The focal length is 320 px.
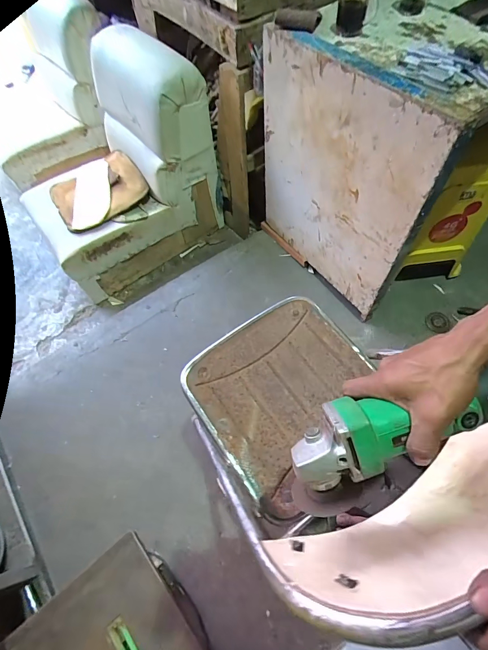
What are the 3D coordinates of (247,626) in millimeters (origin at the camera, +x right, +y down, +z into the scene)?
(10, 785, 842)

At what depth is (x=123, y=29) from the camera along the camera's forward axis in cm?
105.3

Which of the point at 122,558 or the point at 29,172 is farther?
the point at 29,172

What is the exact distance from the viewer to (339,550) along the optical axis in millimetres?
354

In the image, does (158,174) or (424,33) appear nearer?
(424,33)

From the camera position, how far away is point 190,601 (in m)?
0.85

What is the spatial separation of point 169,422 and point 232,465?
1.696ft

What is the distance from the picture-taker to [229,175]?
1.32 meters

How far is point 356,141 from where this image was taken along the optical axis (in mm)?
783

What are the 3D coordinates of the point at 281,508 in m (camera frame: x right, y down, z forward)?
(0.068, 0.333, 0.588)

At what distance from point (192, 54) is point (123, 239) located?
2.505 ft

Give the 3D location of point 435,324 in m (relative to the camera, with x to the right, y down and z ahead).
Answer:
(0.703, -0.001, 1.191)

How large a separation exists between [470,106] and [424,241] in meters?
0.54

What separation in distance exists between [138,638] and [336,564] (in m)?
0.58

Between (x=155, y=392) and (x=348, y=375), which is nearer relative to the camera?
(x=348, y=375)

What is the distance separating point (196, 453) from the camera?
41.28 inches

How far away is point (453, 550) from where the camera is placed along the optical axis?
30.3 centimetres

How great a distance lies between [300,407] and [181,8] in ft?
3.84

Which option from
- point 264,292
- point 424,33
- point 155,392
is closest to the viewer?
point 424,33

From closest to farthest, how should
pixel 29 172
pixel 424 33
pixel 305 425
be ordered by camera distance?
pixel 305 425
pixel 424 33
pixel 29 172

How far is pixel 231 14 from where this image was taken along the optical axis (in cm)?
86.0

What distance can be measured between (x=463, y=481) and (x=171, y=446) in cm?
86.3

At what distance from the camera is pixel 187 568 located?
0.88 m
